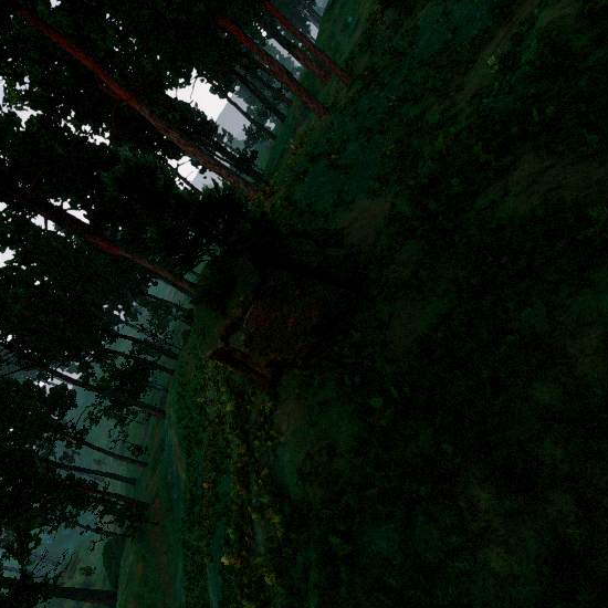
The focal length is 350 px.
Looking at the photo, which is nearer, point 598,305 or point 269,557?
point 598,305

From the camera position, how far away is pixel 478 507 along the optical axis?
4.63m

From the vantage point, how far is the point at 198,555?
90.9 feet

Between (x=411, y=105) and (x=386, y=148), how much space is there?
2.49 m

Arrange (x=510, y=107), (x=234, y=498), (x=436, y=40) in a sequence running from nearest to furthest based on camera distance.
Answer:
(x=510, y=107), (x=234, y=498), (x=436, y=40)

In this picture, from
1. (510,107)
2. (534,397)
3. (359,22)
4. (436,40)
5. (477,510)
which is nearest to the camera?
(477,510)

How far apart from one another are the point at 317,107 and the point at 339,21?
1149 inches

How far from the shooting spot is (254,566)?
9518 mm

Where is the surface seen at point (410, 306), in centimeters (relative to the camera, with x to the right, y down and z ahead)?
(243, 5, 814)

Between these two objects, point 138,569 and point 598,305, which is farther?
point 138,569

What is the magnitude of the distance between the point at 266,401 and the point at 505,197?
7.28 m

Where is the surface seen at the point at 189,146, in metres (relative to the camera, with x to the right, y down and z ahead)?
(-6.35, -8.74, 19.30)

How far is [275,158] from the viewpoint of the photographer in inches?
2214

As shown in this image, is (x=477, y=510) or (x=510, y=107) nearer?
(x=477, y=510)

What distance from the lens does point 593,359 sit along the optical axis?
4.53 m

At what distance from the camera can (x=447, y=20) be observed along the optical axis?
51.7 feet

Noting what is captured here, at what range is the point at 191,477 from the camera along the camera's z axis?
102 feet

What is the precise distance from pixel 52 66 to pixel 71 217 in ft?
38.5

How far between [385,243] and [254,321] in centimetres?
484

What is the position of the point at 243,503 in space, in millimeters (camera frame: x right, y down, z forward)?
(-1858, 6088, 10876)

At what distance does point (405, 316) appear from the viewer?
26.6 ft

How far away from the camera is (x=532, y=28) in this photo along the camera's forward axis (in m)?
10.3

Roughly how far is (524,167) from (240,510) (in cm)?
1195
